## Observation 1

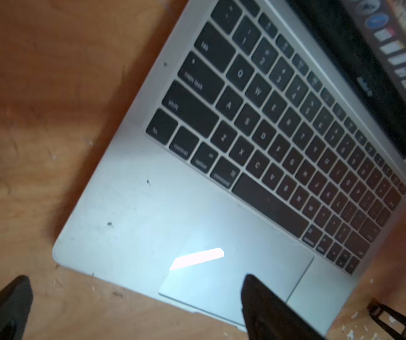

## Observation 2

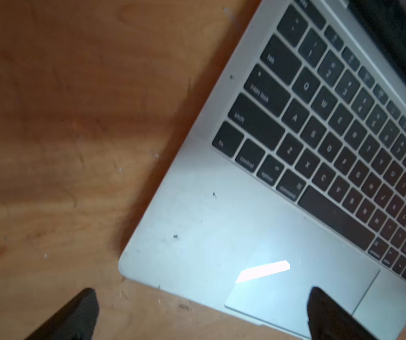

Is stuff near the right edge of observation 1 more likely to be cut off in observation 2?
Yes

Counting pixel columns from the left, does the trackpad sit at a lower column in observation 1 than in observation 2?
Yes

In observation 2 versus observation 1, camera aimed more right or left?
Left

